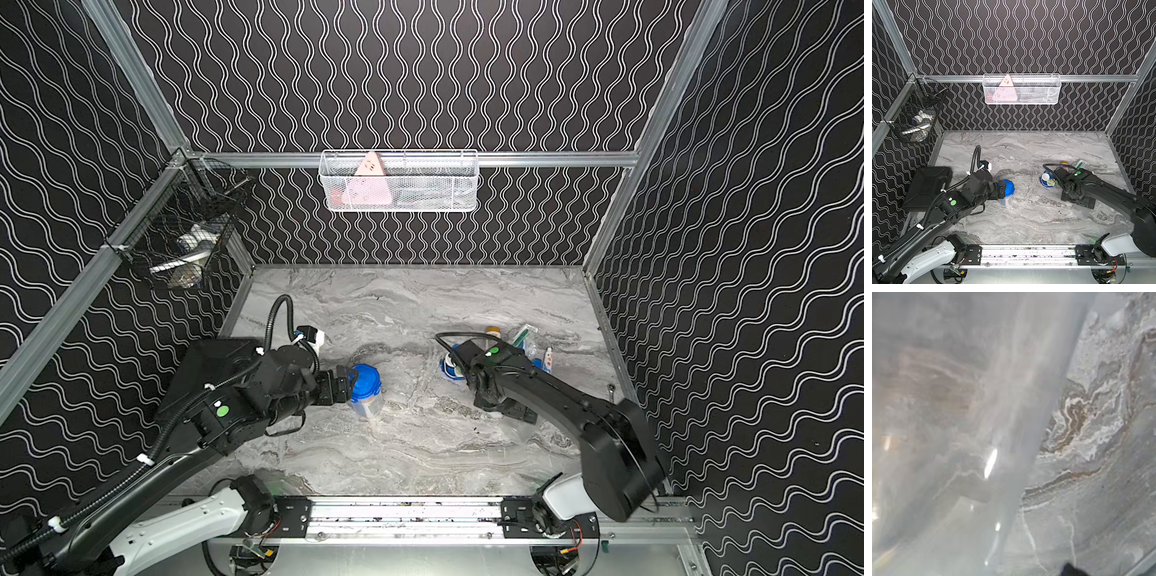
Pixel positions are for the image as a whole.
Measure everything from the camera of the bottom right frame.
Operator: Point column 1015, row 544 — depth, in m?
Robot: Approx. 0.236 metres.
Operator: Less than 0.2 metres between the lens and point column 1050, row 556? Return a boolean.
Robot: False
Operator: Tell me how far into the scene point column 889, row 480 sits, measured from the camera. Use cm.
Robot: Approx. 18.0 centimetres.
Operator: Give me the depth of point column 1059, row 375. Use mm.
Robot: Approx. 230 millimetres.
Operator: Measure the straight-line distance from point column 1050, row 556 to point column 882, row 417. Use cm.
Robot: Approx. 13.6 centimetres.
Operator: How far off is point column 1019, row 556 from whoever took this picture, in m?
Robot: Approx. 0.240 metres.
